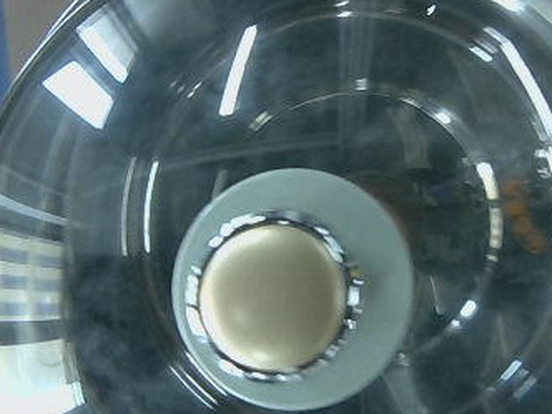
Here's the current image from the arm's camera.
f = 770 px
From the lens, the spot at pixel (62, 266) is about 0.285 metres away.
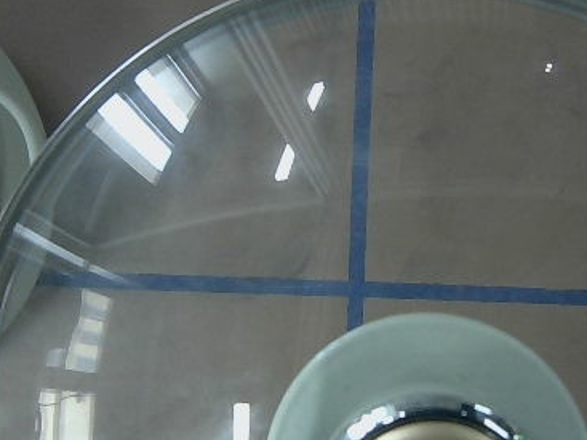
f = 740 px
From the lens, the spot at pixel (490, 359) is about 0.159 metres away.
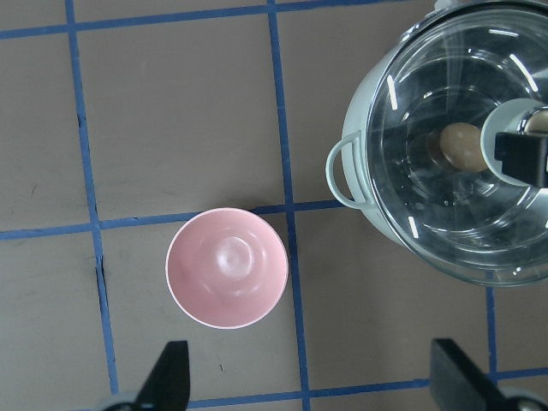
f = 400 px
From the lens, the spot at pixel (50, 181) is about 0.480 metres away.
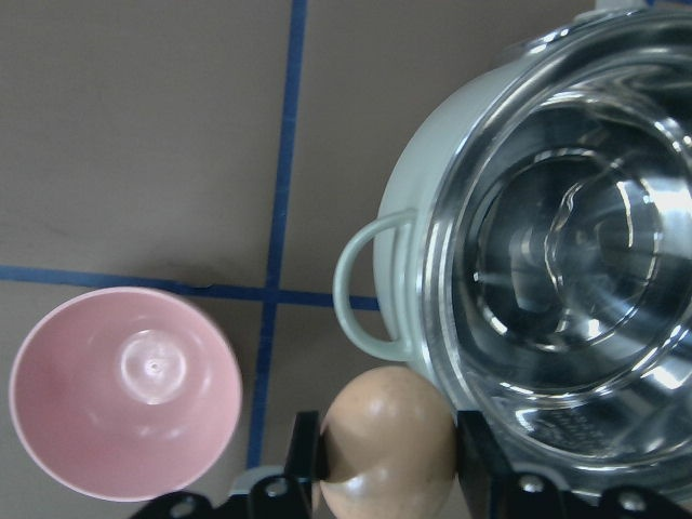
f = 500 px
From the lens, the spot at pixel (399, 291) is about 0.260 metres away.
